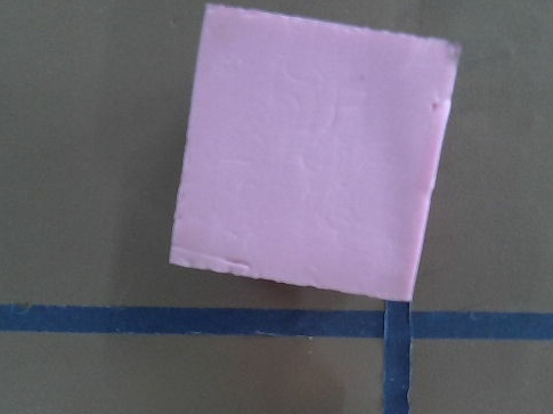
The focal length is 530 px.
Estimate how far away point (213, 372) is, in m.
0.19
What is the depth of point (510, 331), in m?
0.18
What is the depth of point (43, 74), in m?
0.18
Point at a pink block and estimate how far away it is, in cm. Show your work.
Pixel: (314, 153)
Edges: (292, 284), (333, 23)
Apparent size = sqrt((333 - 292)^2 + (284 - 23)^2) = 264 px
Actual size ≈ 6.3 cm
Distance = focal length * actual size / apparent size = 530 * 6.3 / 264 = 12.6 cm
